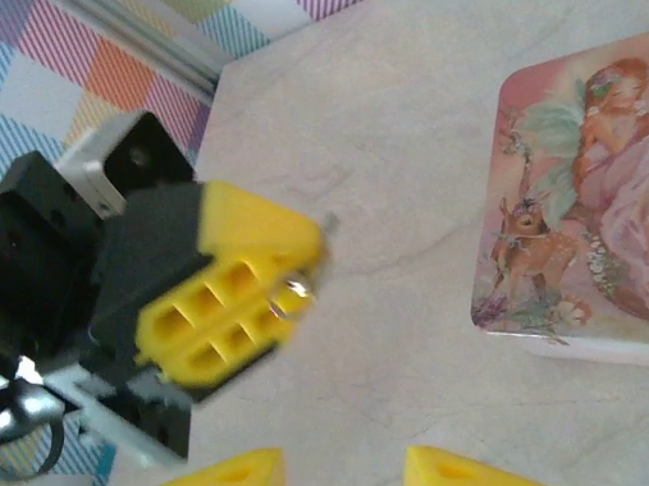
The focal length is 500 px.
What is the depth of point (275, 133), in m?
0.648
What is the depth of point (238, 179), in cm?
67.1
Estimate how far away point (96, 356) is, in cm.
13.8
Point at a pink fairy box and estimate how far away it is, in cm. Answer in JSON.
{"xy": [622, 219], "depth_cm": 26.1}
